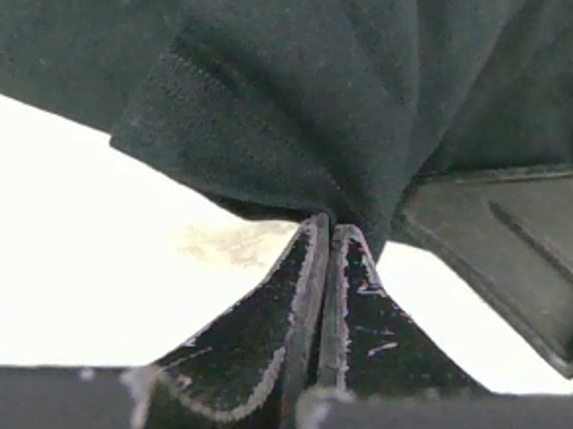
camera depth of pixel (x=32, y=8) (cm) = 21.4
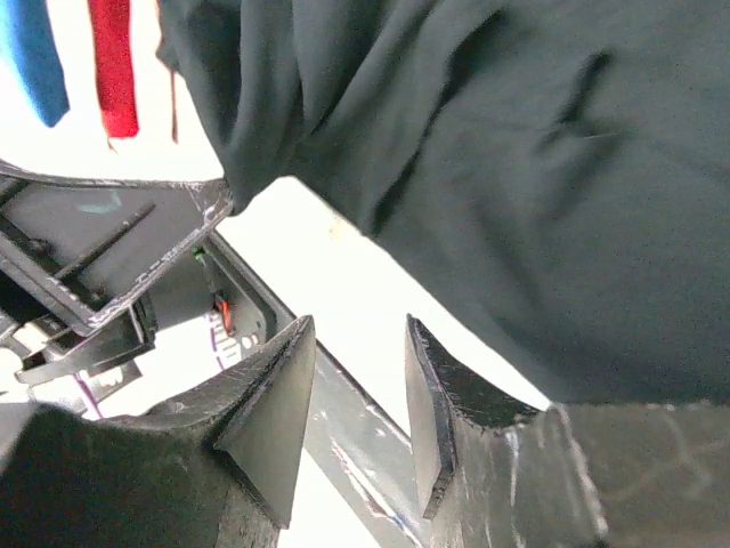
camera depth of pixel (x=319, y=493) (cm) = 39.2
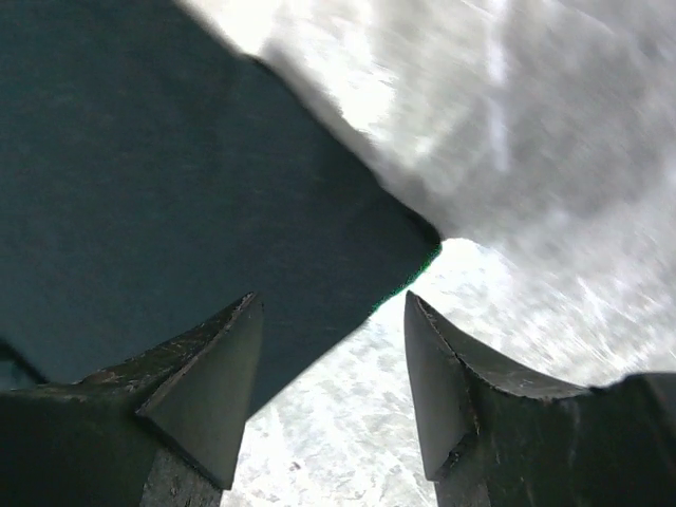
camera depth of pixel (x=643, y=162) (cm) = 13.4
